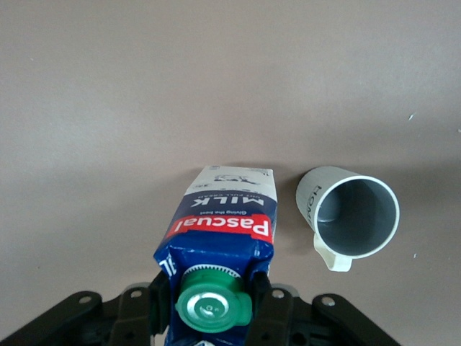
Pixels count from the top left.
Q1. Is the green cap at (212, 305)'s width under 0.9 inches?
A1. no

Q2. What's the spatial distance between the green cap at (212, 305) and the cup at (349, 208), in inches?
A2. 10.7 inches

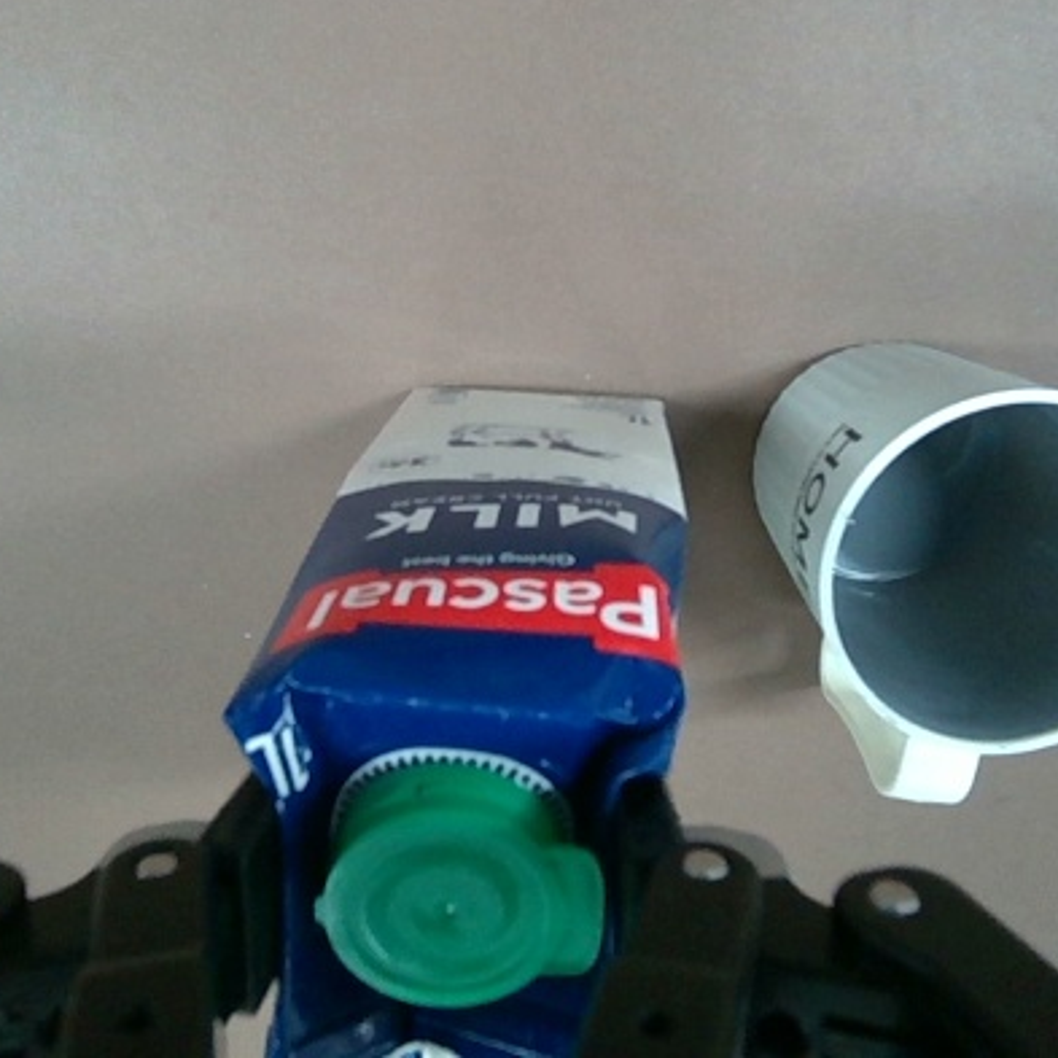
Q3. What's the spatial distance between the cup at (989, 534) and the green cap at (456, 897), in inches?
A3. 9.0 inches

